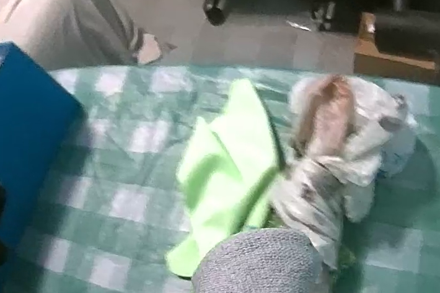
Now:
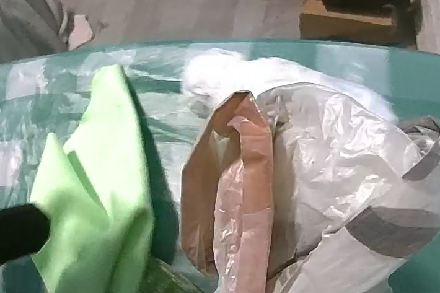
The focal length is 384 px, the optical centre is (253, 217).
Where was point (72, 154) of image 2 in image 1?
[214, 134]
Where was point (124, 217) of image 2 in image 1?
[260, 174]
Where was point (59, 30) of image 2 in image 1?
[129, 46]
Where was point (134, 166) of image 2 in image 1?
[268, 145]
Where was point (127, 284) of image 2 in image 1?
[260, 215]
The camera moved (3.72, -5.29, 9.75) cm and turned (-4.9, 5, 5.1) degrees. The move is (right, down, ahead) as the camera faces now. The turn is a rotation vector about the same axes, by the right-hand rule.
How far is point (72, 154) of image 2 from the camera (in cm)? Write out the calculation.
In image 1: (214, 134)
Lens distortion: too large to triangulate
Depth ≈ 19.8 cm
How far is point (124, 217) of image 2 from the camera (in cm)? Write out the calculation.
In image 1: (260, 174)
Lens distortion: too large to triangulate
Depth ≈ 16.0 cm
